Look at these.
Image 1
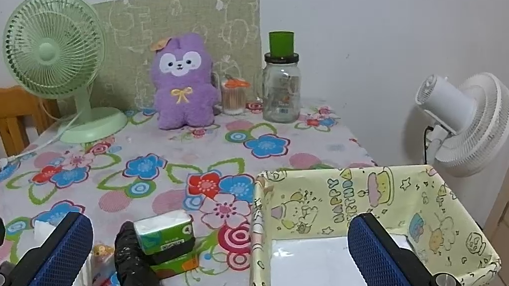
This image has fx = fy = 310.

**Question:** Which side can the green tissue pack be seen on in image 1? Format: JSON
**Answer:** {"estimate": "left"}

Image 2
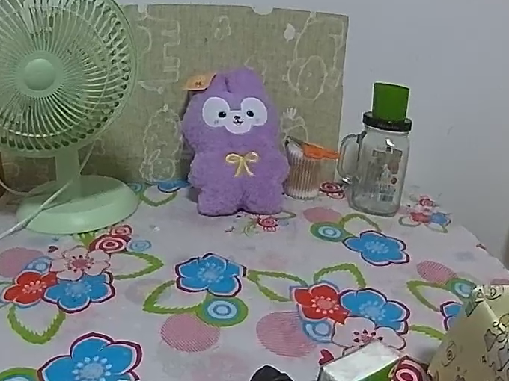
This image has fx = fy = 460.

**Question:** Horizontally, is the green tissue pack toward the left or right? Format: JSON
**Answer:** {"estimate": "right"}

